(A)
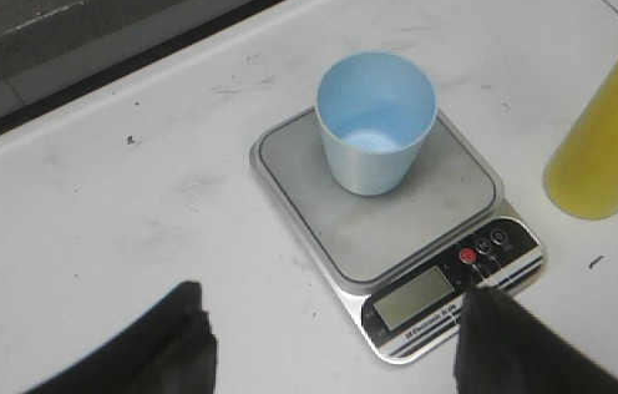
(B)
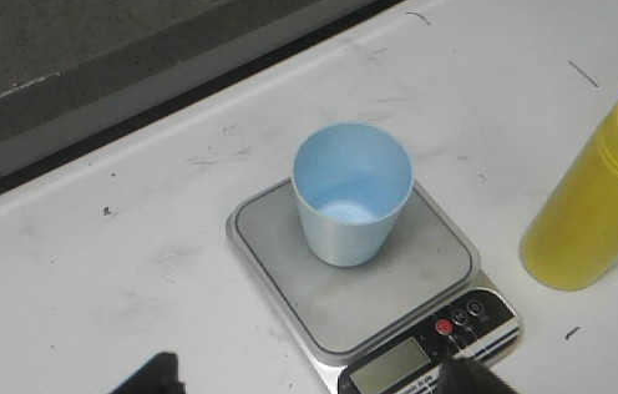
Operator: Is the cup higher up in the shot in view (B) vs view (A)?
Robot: no
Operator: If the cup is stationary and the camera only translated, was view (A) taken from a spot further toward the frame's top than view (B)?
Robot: no
